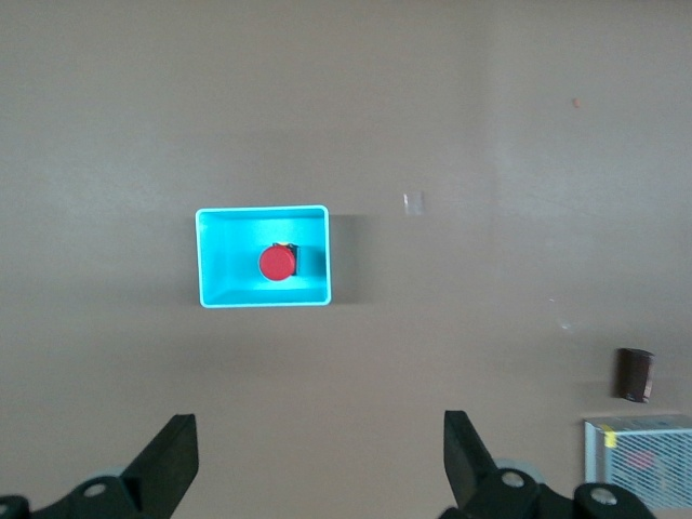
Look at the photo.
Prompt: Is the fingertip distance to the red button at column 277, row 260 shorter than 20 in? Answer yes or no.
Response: yes

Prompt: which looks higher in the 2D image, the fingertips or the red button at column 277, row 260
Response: the red button at column 277, row 260

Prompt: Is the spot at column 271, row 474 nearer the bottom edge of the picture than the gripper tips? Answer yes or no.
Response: yes

